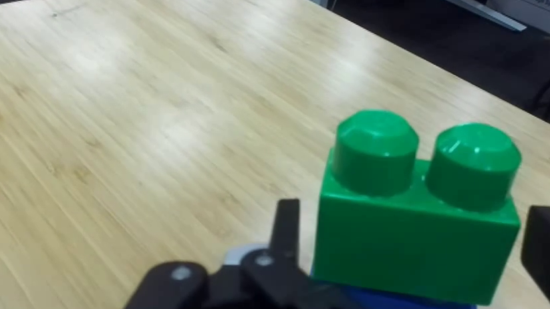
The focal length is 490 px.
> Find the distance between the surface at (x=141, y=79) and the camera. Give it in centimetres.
33.9cm
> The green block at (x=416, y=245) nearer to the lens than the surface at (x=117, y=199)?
Yes
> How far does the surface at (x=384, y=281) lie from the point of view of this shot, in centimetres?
14.4cm
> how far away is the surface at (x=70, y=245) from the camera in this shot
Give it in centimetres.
22.8cm
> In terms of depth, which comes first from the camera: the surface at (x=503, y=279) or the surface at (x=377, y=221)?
The surface at (x=377, y=221)
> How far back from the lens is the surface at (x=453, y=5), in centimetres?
249.3cm
